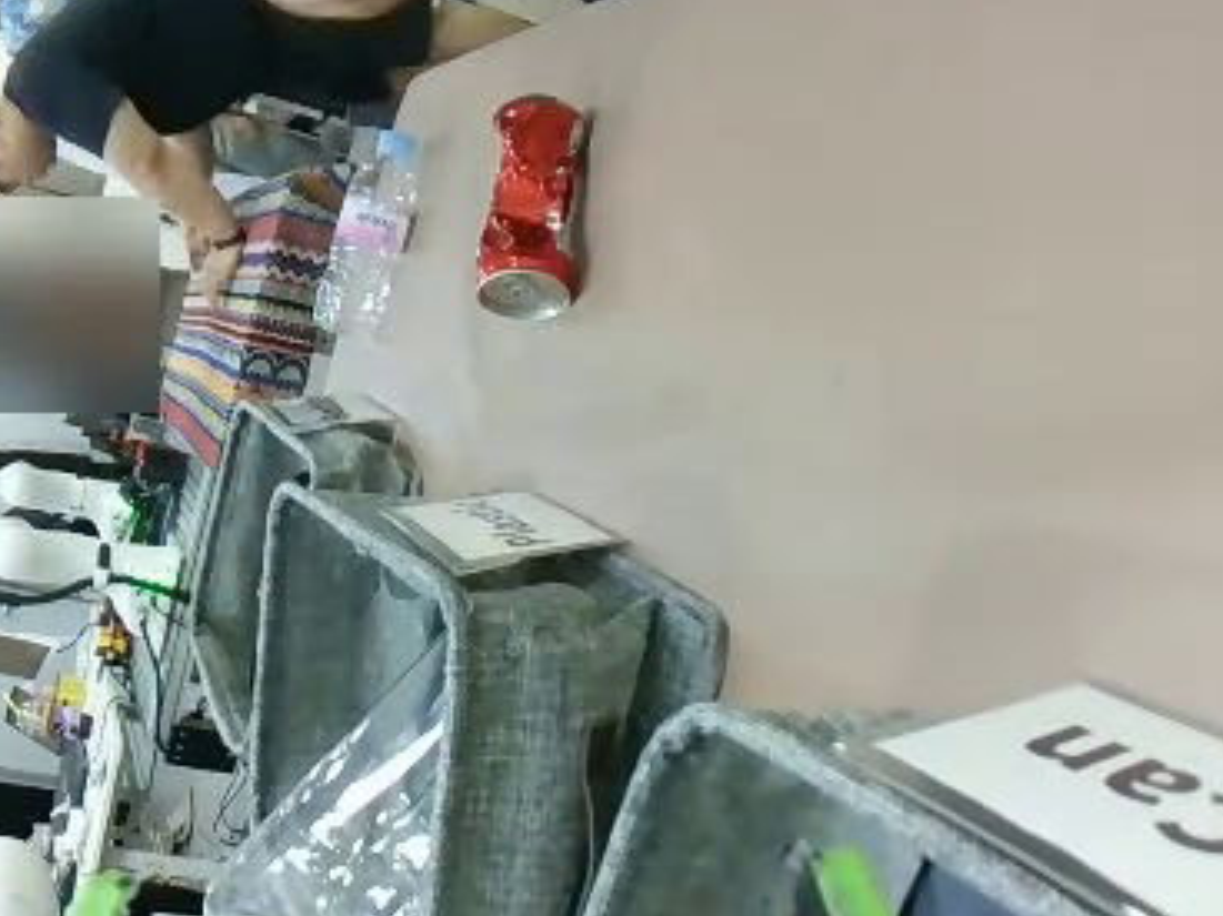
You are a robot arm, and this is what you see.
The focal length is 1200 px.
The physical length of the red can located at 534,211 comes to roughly 12.5 cm.
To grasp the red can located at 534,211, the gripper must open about 5.0 cm.
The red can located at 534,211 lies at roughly 63.5 cm from the camera.
